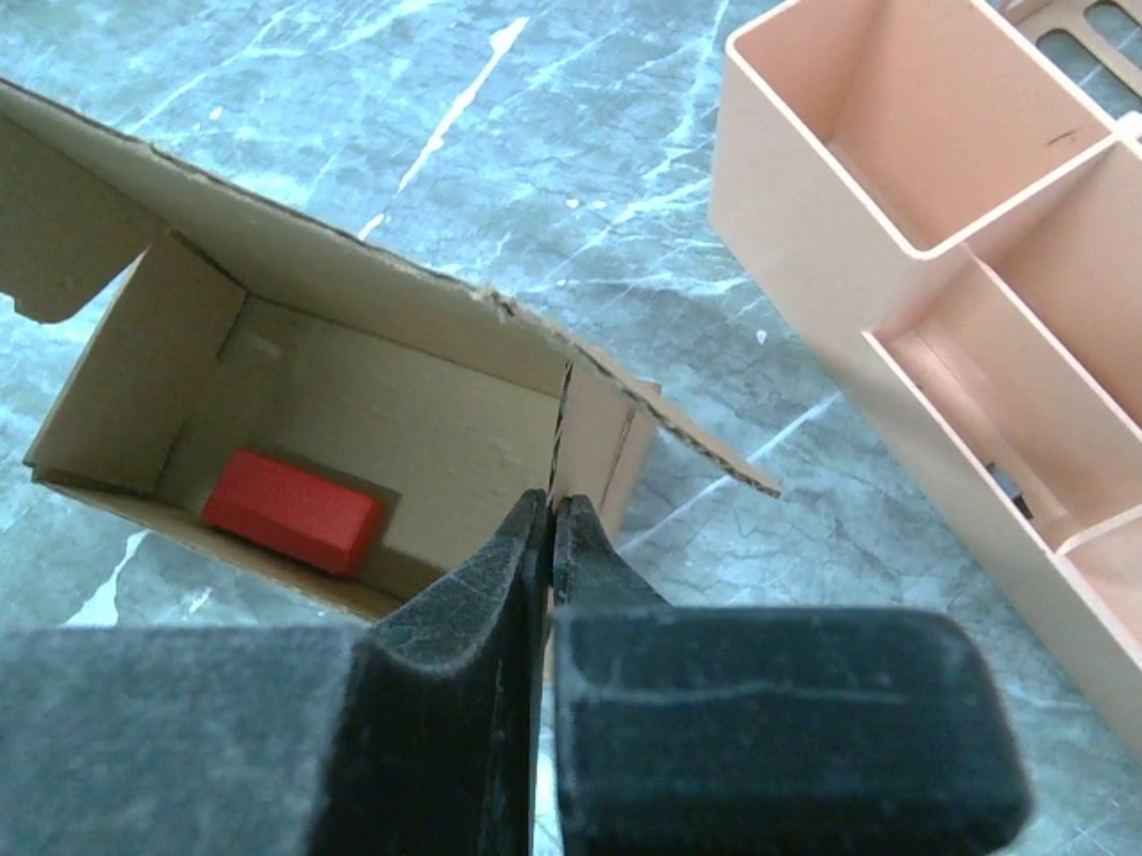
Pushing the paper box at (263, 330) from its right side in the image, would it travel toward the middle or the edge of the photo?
The edge
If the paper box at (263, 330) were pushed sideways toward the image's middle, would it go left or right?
Right
